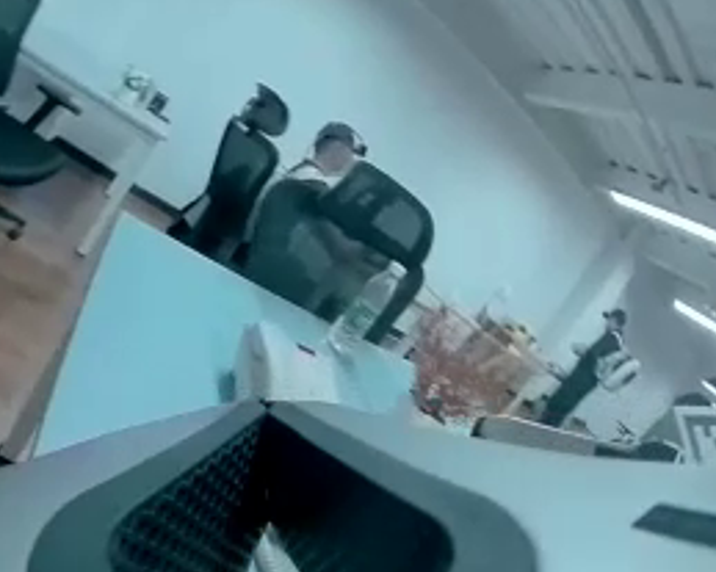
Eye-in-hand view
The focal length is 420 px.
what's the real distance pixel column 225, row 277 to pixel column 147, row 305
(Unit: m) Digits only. 0.28
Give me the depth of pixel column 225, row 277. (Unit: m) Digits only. 0.83
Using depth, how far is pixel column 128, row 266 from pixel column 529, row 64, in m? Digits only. 4.28
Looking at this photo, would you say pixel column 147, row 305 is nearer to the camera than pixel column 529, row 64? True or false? True
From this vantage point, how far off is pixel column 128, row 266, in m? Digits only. 0.60
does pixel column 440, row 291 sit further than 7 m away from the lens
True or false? False
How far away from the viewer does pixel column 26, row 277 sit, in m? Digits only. 1.30
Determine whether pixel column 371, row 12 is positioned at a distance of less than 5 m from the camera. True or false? True
